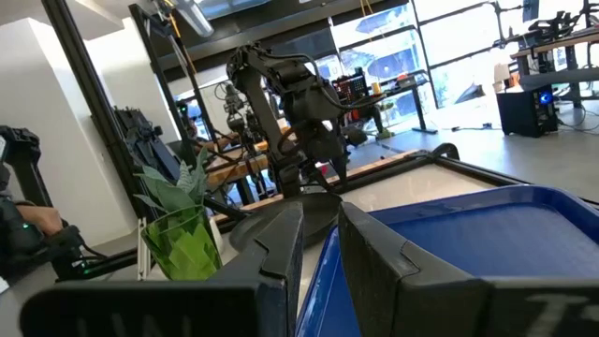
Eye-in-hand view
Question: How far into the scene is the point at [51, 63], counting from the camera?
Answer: 323 centimetres.

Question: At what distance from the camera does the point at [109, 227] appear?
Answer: 356 centimetres.

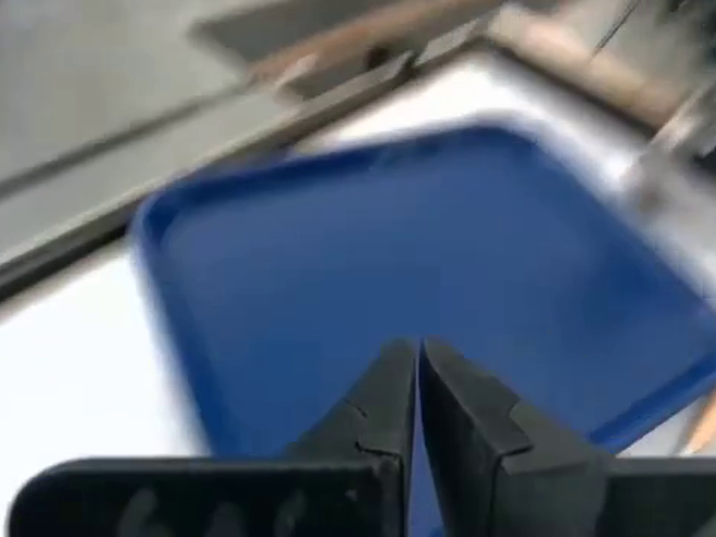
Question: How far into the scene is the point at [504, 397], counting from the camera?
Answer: 7 centimetres.

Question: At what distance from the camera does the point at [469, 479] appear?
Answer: 7 centimetres.

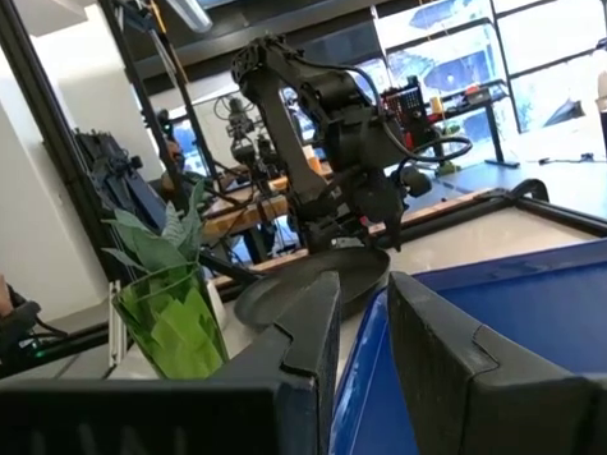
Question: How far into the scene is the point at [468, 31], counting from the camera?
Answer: 475 centimetres.

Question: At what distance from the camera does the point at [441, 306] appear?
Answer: 8 centimetres.

